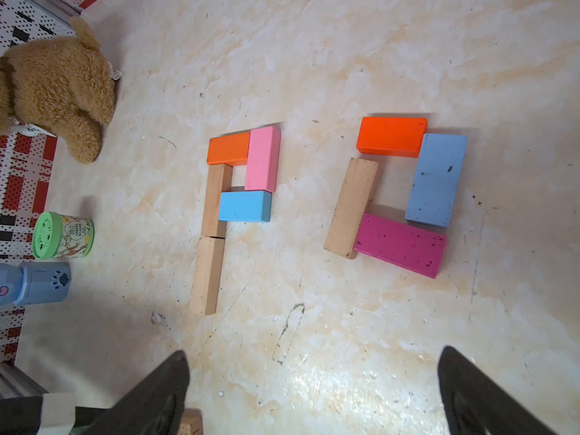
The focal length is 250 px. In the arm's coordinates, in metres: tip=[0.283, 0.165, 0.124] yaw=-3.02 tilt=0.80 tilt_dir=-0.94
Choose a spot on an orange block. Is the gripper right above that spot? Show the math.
Orange block: pixel (387, 136)
Where the gripper would land: (376, 324)
Offset right in the image ~ 0.018 m
Offset up in the image ~ 0.134 m
Image right, in the arm's axes = (cos(yaw), sin(yaw)) = (cos(-3.02), sin(-3.02)) = (-0.993, -0.121)
Image up, in the arm's axes = (-sin(yaw), cos(yaw)) = (0.121, -0.993)
Move = offset right * image right + offset up * image up = 0.018 * (-0.993, -0.121) + 0.134 * (0.121, -0.993) = (-0.002, -0.135) m
Goal = tip + move = (0.283, 0.165) + (-0.002, -0.135) = (0.281, 0.030) m
Distance to move = sqrt((-0.002)**2 + (-0.135)**2) = 0.135 m
Lined up (within 0.02 m)? 0.135 >= 0.02, so no
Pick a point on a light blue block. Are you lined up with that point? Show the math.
Light blue block: pixel (246, 205)
Where the gripper would land: (376, 324)
Offset right in the image ~ -0.120 m
Offset up in the image ~ 0.098 m
Image right, in the arm's axes = (cos(yaw), sin(yaw)) = (cos(-3.02), sin(-3.02)) = (-0.993, -0.121)
Image up, in the arm's axes = (-sin(yaw), cos(yaw)) = (0.121, -0.993)
Move = offset right * image right + offset up * image up = -0.120 * (-0.993, -0.121) + 0.098 * (0.121, -0.993) = (0.131, -0.083) m
Goal = tip + move = (0.283, 0.165) + (0.131, -0.083) = (0.414, 0.082) m
Distance to move = sqrt(0.131**2 + (-0.083)**2) = 0.155 m
Lined up (within 0.02 m)? 0.155 >= 0.02, so no
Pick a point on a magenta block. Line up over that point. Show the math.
Magenta block: pixel (408, 246)
Where the gripper would land: (376, 324)
Offset right in the image ~ 0.028 m
Offset up in the image ~ 0.053 m
Image right, in the arm's axes = (cos(yaw), sin(yaw)) = (cos(-3.02), sin(-3.02)) = (-0.993, -0.121)
Image up, in the arm's axes = (-sin(yaw), cos(yaw)) = (0.121, -0.993)
Move = offset right * image right + offset up * image up = 0.028 * (-0.993, -0.121) + 0.053 * (0.121, -0.993) = (-0.021, -0.056) m
Goal = tip + move = (0.283, 0.165) + (-0.021, -0.056) = (0.262, 0.109) m
Distance to move = sqrt((-0.021)**2 + (-0.056)**2) = 0.060 m
Lined up already (within 0.02 m)? 0.060 >= 0.02, so no
